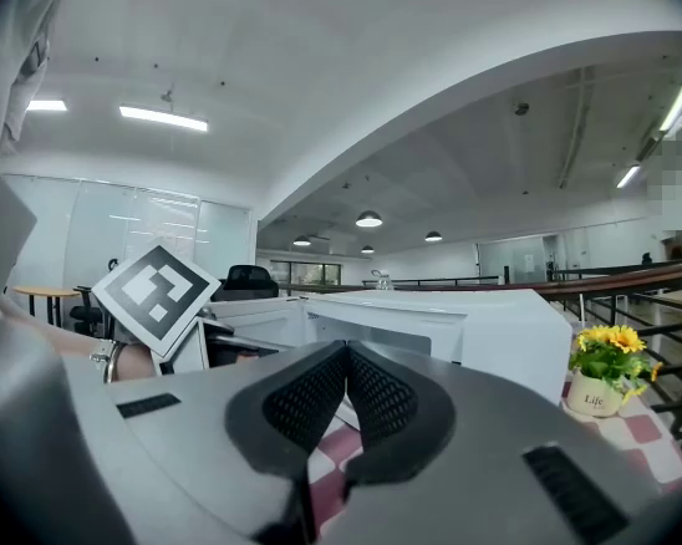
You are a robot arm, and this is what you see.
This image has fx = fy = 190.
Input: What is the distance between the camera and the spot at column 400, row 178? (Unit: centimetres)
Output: about 333.2 cm
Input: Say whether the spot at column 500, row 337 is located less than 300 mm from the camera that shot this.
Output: yes
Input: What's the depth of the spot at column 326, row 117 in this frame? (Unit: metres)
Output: about 1.629 m
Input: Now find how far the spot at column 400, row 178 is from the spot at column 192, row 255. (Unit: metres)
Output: about 4.043 m
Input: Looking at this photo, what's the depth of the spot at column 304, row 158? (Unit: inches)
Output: about 79.2 in
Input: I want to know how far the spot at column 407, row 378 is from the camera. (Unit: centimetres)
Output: about 6.9 cm
